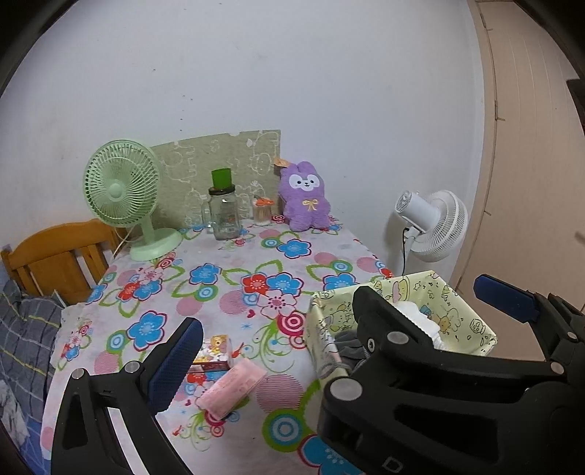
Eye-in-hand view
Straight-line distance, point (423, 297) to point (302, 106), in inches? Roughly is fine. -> It's about 25 inches.
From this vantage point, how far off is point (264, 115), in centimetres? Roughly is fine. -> I'd say 58 centimetres.
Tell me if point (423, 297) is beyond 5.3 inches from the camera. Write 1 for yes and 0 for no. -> 1
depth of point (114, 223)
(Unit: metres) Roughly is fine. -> Maybe 0.42 metres.
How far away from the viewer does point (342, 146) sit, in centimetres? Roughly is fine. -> It's 68 centimetres away.
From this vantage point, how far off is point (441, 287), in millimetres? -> Depth: 268 millimetres.
